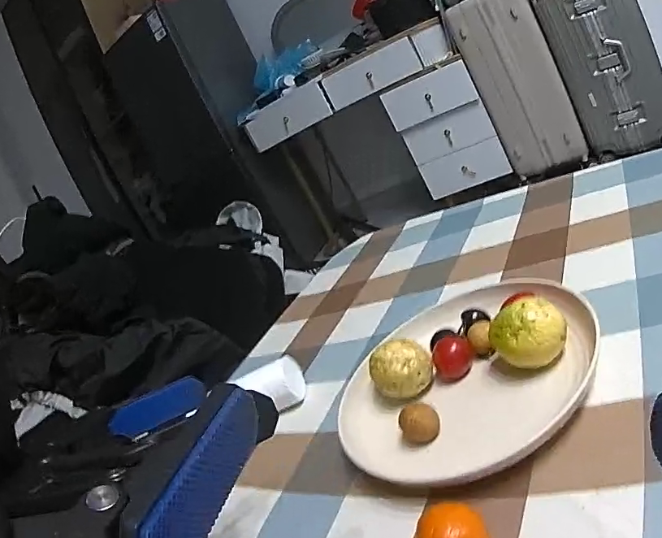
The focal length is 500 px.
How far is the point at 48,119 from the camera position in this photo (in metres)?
2.870

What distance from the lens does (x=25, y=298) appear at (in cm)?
80.7

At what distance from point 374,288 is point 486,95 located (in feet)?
4.842

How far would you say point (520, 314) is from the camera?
0.319 meters

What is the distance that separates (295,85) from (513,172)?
1.052 m

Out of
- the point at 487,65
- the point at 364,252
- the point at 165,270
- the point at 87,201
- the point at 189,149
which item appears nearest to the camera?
the point at 364,252

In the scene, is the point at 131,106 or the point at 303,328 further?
the point at 131,106

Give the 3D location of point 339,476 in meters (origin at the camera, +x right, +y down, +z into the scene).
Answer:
(0.001, 0.157, 0.357)

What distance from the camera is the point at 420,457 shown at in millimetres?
323

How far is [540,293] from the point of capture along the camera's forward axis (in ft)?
1.233

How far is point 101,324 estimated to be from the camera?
2.792 ft

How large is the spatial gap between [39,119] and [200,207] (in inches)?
63.26

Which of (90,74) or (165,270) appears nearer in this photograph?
(165,270)

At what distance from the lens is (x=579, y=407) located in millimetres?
281

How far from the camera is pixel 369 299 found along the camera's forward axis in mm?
605

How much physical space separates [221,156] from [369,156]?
0.786 metres

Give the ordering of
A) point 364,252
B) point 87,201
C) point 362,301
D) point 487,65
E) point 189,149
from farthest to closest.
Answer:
point 87,201
point 189,149
point 487,65
point 364,252
point 362,301

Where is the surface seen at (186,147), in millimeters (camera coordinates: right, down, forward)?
(-759, -599, 2425)

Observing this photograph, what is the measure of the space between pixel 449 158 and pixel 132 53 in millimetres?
1714

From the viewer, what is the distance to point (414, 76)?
6.178 ft

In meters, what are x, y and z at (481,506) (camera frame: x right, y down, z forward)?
(0.082, 0.142, 0.262)

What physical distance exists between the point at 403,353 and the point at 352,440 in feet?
0.251

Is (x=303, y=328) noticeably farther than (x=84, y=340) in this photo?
No
